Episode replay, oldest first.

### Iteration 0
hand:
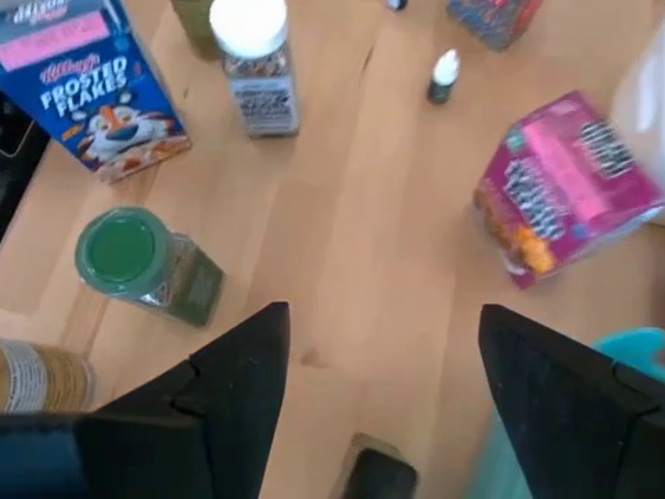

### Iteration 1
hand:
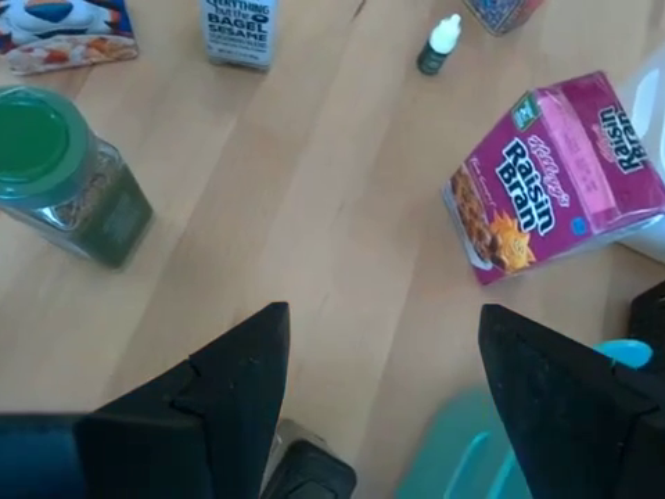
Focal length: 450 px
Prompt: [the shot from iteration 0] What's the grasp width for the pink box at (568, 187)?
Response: Close to 70mm.

